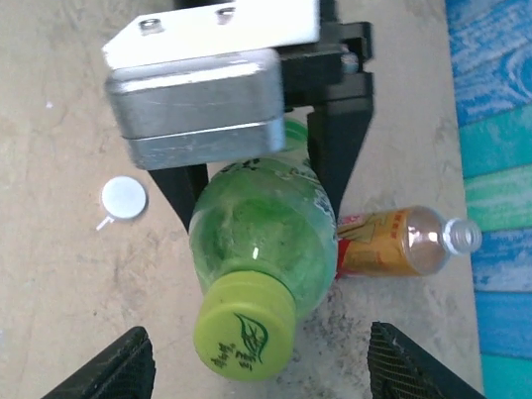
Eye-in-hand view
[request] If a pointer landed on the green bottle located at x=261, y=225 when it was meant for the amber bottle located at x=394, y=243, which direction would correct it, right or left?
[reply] right
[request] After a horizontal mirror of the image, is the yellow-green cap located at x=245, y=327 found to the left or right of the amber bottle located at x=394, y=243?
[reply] right
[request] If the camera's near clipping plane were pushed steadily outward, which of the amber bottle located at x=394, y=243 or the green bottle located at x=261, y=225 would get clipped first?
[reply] the green bottle
